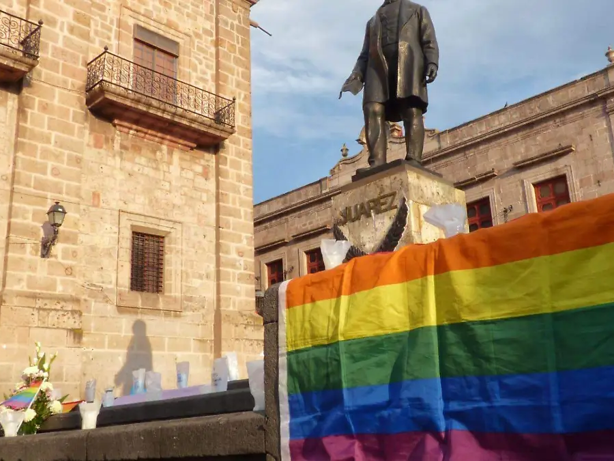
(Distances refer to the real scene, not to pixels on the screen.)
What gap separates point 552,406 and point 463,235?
0.78 m

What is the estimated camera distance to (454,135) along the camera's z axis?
19.1 metres

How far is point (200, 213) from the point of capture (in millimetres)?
12633

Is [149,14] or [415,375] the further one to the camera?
[149,14]

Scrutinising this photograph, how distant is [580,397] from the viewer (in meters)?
2.09

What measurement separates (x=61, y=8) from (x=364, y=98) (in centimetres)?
820

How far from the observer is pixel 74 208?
425 inches

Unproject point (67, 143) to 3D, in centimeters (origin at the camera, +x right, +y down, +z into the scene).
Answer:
(-416, -152, 1097)

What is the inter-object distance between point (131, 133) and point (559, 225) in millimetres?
10674

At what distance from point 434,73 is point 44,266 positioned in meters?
7.48

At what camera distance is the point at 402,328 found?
2.72 meters

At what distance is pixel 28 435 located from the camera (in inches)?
215

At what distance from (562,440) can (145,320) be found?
10.0 meters

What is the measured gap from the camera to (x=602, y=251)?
216cm

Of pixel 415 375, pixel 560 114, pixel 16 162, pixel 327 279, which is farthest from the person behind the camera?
pixel 560 114

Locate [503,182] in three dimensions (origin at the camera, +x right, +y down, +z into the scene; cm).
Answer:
(574, -139, 1756)

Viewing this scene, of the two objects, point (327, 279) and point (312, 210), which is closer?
point (327, 279)

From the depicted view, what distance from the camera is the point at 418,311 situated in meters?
2.67

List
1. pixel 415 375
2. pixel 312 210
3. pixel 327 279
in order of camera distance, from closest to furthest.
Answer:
pixel 415 375 → pixel 327 279 → pixel 312 210

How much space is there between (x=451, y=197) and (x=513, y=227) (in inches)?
116

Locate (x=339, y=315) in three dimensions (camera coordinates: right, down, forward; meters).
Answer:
(0.16, 0.41, 2.94)

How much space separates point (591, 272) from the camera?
2171 millimetres

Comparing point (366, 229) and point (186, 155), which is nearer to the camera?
point (366, 229)
